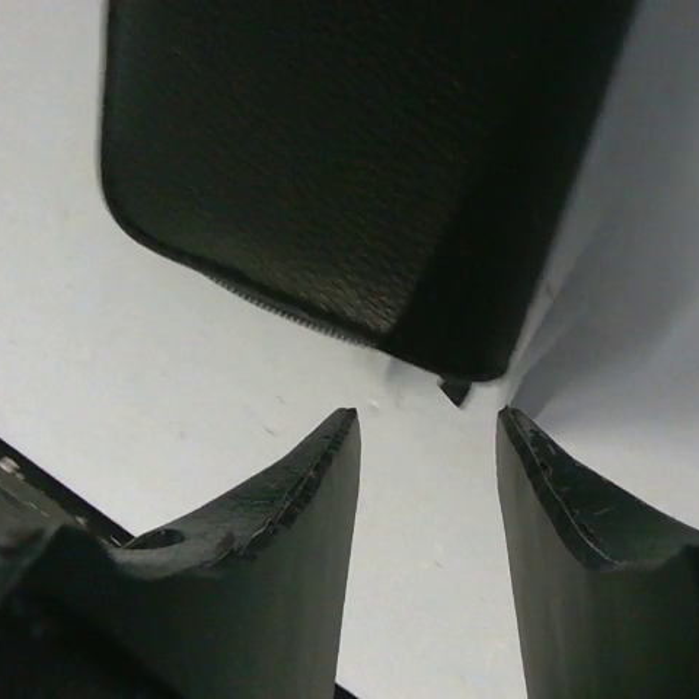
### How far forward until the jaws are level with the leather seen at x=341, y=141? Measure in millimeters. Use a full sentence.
Along the gripper's pointing direction, the leather seen at x=341, y=141 lies ahead of the fingertips by 29 millimeters.

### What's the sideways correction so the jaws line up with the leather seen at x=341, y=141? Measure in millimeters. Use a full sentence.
The left-right offset of the leather seen at x=341, y=141 with respect to the end effector is 17 millimeters to the left.

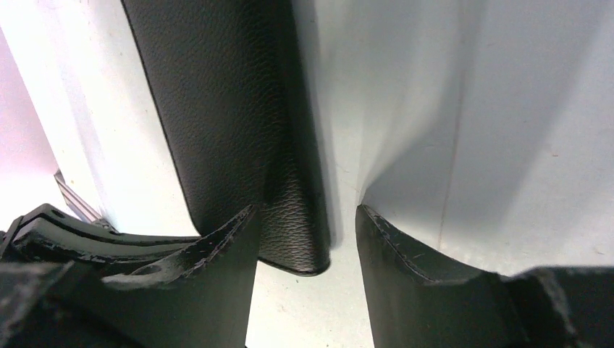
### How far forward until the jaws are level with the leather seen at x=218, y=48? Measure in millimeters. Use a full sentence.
Along the gripper's pointing direction, the leather seen at x=218, y=48 lies ahead of the fingertips by 57 millimeters.

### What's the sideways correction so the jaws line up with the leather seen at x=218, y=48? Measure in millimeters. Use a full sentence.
The left-right offset of the leather seen at x=218, y=48 with respect to the end effector is 43 millimeters to the left.

